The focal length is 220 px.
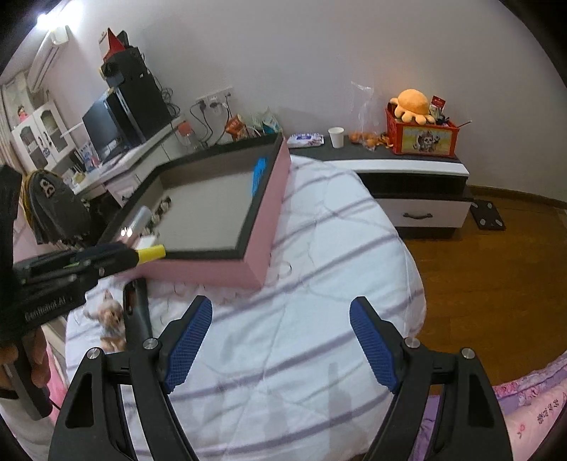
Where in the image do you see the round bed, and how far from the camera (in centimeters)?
[319,284], 19.4 centimeters

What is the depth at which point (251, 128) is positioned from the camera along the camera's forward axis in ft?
3.55

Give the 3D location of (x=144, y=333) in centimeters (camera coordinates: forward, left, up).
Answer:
(19.5, 15.1, -10.1)

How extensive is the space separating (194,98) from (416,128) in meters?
1.16

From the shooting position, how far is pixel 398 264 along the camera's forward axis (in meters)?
0.19

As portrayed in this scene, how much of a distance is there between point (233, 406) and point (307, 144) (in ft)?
3.52

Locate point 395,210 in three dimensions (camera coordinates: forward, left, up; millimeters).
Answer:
(893, -528, 146)

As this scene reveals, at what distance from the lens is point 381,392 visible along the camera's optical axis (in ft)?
0.40

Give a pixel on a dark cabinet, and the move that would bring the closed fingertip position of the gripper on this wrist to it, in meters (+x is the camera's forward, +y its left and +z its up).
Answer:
(408, 167), offset (0.621, -0.528, 0.348)

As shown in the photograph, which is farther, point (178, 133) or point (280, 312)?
point (178, 133)

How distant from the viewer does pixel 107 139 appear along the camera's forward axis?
3.485 feet

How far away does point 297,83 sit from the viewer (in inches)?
33.55

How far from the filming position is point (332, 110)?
0.93 metres

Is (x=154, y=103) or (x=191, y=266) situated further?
(x=154, y=103)

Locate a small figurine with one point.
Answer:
(110,321)

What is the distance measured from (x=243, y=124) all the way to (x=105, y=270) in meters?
1.16

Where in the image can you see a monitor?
(106, 128)

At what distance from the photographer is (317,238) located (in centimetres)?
22.8

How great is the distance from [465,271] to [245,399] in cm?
113.8

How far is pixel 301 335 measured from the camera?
16.7cm

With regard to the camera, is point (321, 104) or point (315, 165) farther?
point (321, 104)
